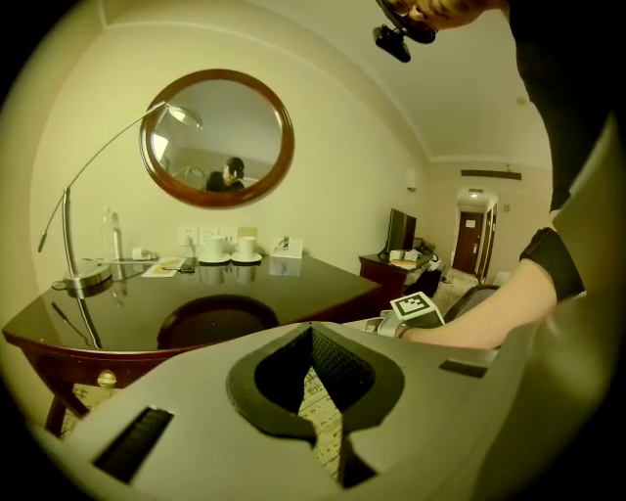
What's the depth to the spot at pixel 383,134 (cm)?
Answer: Approximately 130.7 centimeters
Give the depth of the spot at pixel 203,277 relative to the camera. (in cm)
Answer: Approximately 42.6 centimeters
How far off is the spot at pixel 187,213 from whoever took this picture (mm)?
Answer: Approximately 557 millimeters
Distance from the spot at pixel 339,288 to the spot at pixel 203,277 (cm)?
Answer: Approximately 45.3 centimeters
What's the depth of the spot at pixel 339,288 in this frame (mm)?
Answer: Approximately 481 millimeters
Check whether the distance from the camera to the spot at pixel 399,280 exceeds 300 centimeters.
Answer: No
